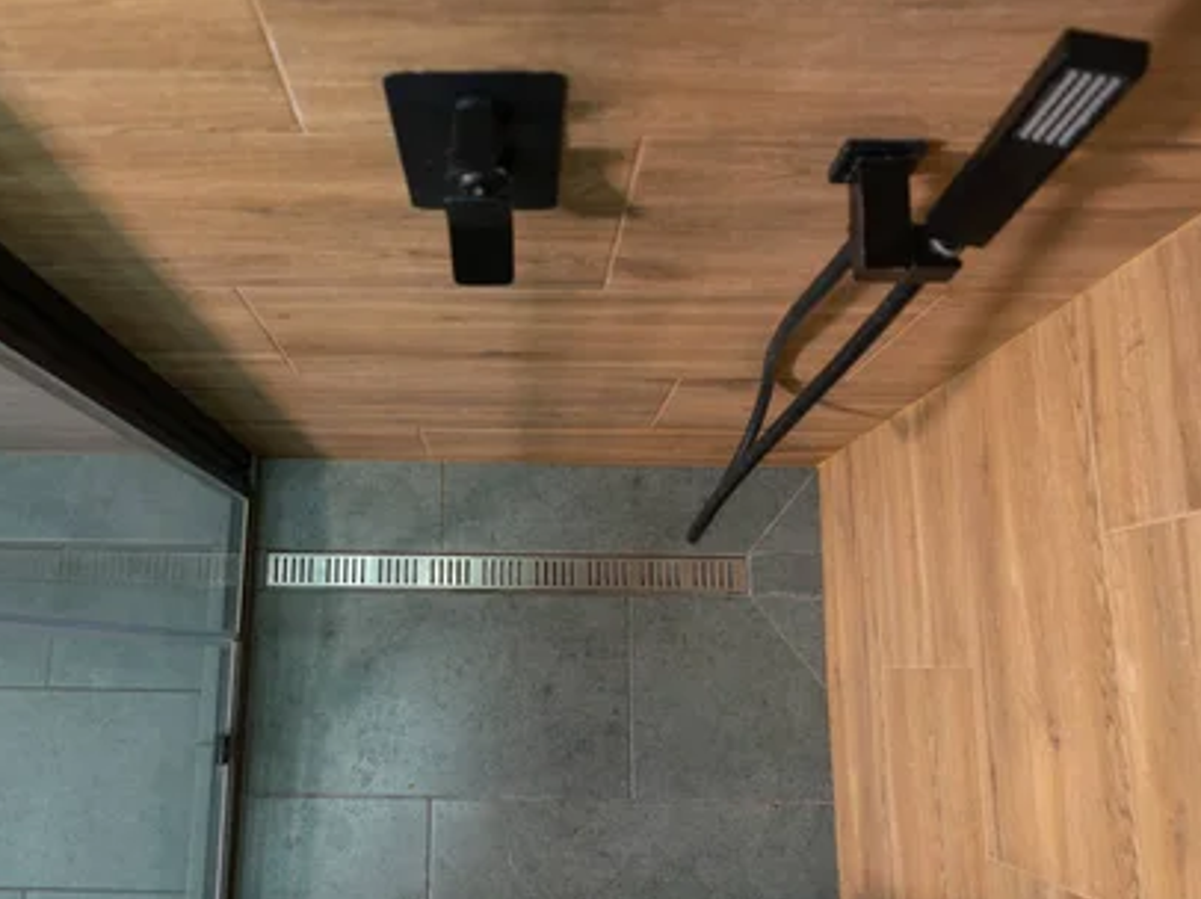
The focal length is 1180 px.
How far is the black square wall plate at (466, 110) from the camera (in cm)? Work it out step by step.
Endpoints: (391, 124), (565, 124)
Actual size ≈ 13.8 cm
Apparent size = 565 - 391 = 174 px
Distance = focal length × actual size / apparent size = 1180 × 13.8 / 174 = 93.6 cm
